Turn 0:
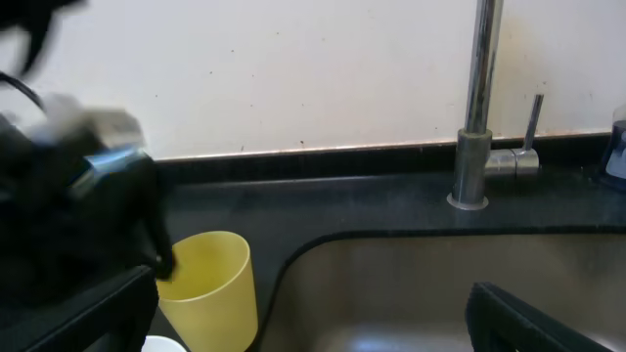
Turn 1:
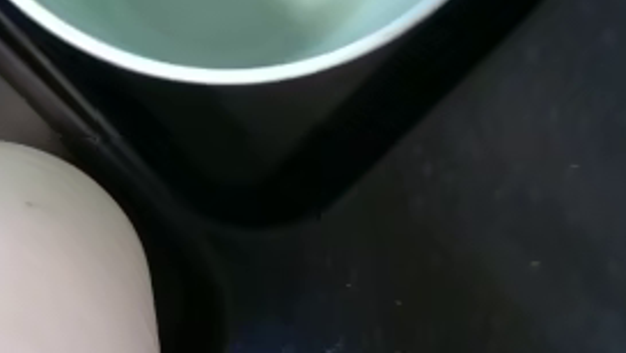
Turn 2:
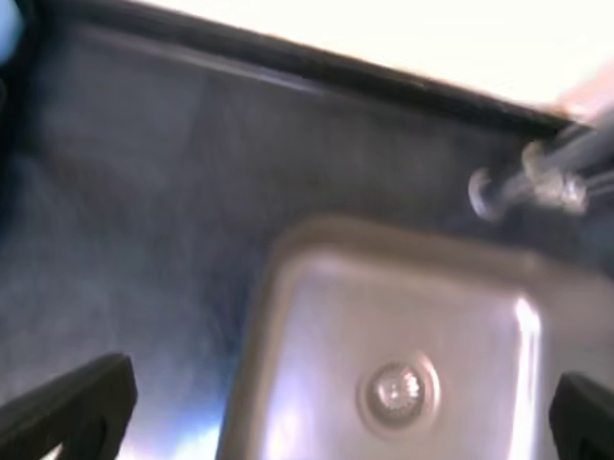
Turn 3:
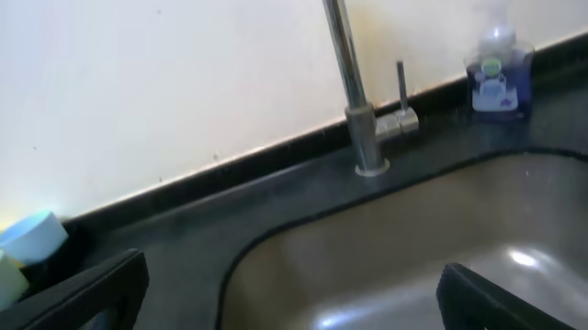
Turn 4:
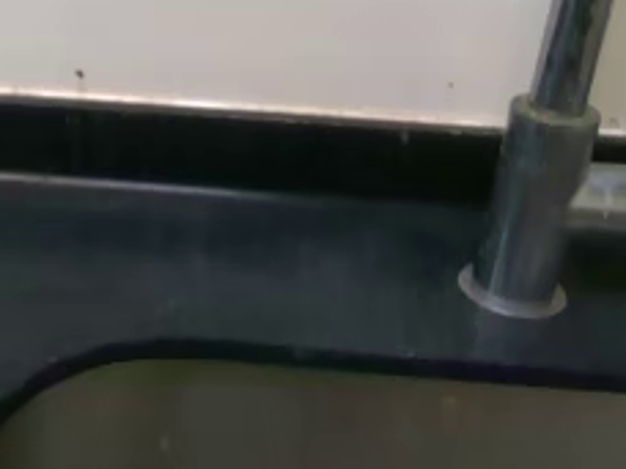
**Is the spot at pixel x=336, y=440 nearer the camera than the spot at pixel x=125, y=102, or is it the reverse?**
spot at pixel x=336, y=440

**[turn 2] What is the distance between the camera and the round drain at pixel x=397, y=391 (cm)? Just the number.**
41

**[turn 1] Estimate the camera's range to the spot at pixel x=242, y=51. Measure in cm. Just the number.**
16

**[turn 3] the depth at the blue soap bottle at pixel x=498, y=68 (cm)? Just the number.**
40

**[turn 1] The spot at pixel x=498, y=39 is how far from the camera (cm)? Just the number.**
18

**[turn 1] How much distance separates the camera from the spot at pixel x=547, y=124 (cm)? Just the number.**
18

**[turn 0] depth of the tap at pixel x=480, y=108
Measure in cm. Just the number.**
35

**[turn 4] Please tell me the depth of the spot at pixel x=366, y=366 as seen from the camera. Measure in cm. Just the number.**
39

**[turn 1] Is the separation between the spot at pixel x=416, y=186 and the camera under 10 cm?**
Nope.

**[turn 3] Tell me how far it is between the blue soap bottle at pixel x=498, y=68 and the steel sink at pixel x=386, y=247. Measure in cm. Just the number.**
29

